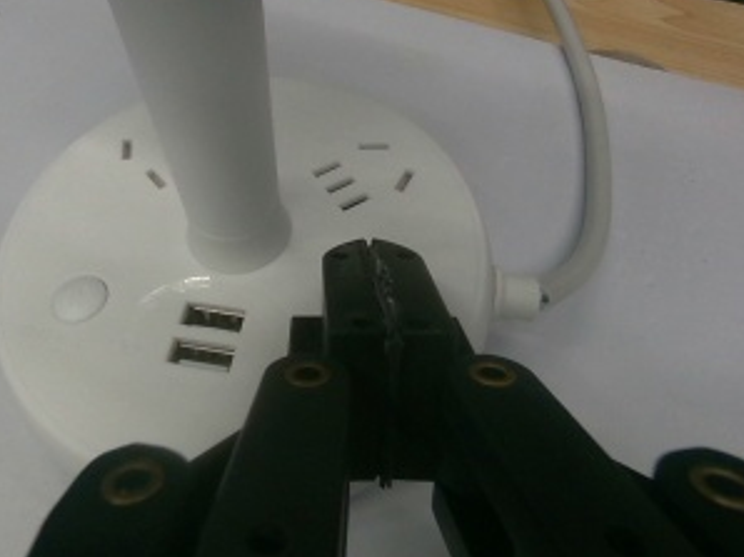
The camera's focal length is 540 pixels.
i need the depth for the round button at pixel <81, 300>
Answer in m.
About 0.119 m from the camera.
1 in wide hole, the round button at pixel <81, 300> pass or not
yes
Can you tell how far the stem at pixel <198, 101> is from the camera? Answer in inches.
It's about 3.4 in away.
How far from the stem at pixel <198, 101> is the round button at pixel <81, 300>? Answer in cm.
Roughly 5.8 cm in a straight line.
